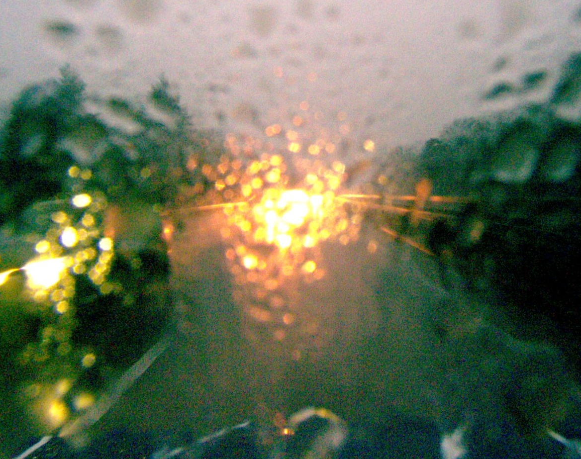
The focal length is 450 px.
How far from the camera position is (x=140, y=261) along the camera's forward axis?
809cm

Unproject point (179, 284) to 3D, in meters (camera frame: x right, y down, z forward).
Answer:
(-2.07, 1.01, 8.77)

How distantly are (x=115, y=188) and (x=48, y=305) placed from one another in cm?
2587

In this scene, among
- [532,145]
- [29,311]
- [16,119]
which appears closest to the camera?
[29,311]

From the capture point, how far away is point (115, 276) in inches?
254

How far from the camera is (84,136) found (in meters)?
29.1

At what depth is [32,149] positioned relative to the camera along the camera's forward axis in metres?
26.9

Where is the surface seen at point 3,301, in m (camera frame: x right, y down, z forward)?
(-3.26, 0.79, 5.41)

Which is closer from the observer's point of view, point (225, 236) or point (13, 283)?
point (13, 283)

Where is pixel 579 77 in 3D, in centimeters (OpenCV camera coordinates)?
(3193, -1687, 4735)

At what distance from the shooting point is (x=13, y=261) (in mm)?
5354

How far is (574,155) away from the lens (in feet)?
171

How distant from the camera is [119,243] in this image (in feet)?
21.9

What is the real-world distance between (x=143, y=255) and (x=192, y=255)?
438 cm

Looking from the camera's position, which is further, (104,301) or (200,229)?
(200,229)

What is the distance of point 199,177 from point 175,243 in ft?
188

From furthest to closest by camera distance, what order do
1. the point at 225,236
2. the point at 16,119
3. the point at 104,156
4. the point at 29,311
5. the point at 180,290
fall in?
the point at 104,156 > the point at 16,119 > the point at 225,236 > the point at 180,290 > the point at 29,311

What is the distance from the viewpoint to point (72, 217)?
7032 millimetres

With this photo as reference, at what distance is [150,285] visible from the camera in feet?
25.6

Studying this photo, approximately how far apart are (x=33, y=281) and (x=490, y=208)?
8.51 metres

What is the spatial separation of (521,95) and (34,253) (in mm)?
68878

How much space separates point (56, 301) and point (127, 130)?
2473 inches

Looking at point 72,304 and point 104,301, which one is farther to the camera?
point 104,301
